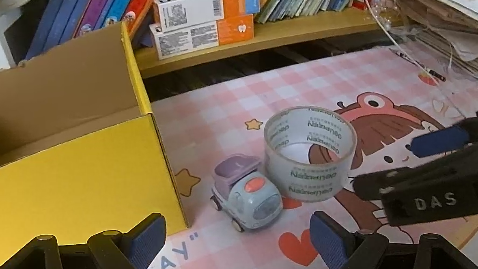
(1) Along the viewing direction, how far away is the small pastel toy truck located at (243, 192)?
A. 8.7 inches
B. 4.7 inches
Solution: A
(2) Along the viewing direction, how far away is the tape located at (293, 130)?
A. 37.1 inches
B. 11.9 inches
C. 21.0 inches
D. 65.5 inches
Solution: B
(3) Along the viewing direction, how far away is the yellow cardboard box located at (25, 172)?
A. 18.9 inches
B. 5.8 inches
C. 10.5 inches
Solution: B
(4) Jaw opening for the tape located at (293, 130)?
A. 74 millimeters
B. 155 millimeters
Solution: A
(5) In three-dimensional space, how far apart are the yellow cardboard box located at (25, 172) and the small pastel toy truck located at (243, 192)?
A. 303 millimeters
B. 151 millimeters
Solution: B
